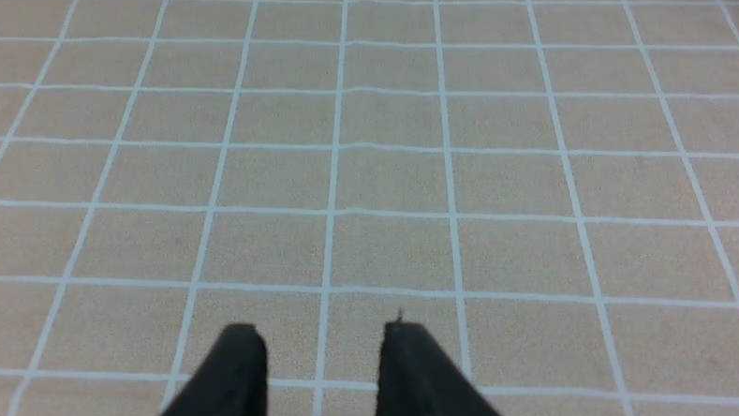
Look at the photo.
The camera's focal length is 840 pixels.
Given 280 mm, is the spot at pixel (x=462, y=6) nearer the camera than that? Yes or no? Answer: No.
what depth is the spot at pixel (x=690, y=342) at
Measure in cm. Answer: The camera is 29.4 cm from the spot at pixel (x=690, y=342).
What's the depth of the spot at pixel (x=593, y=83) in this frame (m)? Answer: 0.395 m from the camera.
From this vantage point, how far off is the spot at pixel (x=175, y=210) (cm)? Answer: 33.0 cm from the camera.
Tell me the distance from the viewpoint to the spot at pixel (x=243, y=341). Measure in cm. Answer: It's about 10.7 cm away.
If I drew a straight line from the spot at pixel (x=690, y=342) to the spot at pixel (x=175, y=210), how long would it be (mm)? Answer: Straight line: 192 mm.
